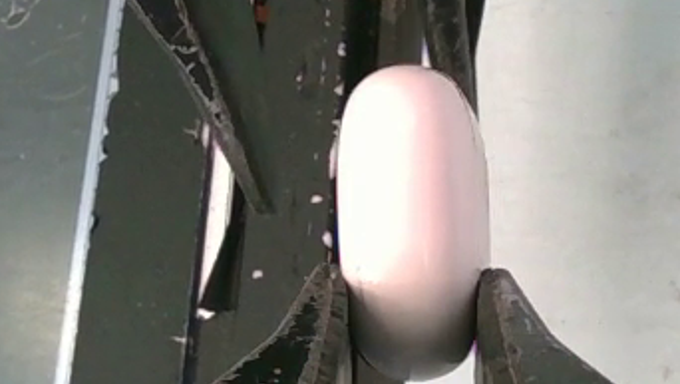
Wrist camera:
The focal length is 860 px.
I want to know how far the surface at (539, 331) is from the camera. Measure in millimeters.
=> 110 millimeters
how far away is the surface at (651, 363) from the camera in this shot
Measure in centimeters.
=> 27.9 centimeters
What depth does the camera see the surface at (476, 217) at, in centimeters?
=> 13.5 centimeters
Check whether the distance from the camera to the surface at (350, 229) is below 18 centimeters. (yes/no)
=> yes
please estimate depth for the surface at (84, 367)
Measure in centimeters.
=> 37.7 centimeters
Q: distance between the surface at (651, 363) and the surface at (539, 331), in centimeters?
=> 19.0 centimeters
